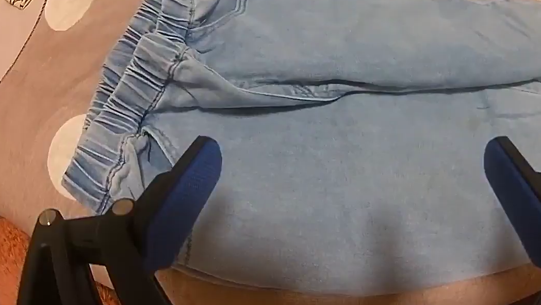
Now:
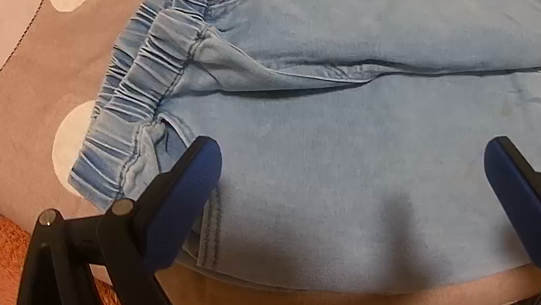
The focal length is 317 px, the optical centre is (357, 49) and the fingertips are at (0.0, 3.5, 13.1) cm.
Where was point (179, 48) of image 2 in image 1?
[160, 68]
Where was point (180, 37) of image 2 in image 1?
[160, 59]
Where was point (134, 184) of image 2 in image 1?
[118, 188]
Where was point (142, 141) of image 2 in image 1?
[127, 151]
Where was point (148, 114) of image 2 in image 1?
[133, 127]
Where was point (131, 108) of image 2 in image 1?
[117, 121]
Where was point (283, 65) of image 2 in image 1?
[254, 85]
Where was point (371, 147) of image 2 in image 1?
[334, 159]
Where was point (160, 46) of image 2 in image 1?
[143, 66]
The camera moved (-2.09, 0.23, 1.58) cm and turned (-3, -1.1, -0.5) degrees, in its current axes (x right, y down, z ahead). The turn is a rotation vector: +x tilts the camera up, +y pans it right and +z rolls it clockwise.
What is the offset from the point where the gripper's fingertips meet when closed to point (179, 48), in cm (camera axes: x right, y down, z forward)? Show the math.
In image 1: (160, 68)
Lens distortion: too large to triangulate
Depth ≈ 16.4 cm
Right of the camera ≈ -10.4 cm
Down from the camera ≈ -0.1 cm
From the fingertips = (right, down, depth) - fingertips = (-10.4, -0.1, 16.4) - (0.0, 3.5, 13.1) = (-10.4, -3.6, 3.3) cm
Would closing now pinch that exact spot? no
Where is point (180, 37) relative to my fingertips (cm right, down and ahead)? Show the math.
In image 1: (160, 59)
Lens distortion: too large to triangulate
Depth ≈ 16.5 cm
Right of the camera ≈ -10.4 cm
Down from the camera ≈ -0.7 cm
From the fingertips = (right, down, depth) - fingertips = (-10.4, -0.7, 16.5) - (0.0, 3.5, 13.1) = (-10.4, -4.2, 3.4) cm
Would closing now pinch that exact spot? no
